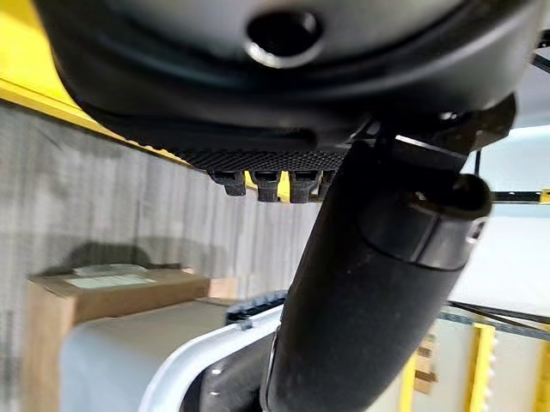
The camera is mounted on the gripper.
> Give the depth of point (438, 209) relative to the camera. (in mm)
Point (438, 209) sits about 53 millimetres away.
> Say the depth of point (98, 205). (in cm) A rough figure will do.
56 centimetres.
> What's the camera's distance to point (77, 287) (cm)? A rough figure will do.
It's roughly 43 centimetres from the lens.
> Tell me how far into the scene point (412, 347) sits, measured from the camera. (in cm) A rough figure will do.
About 7 centimetres from the camera.
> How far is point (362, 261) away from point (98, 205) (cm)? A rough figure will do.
Roughly 65 centimetres in a straight line.
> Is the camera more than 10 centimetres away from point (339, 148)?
No
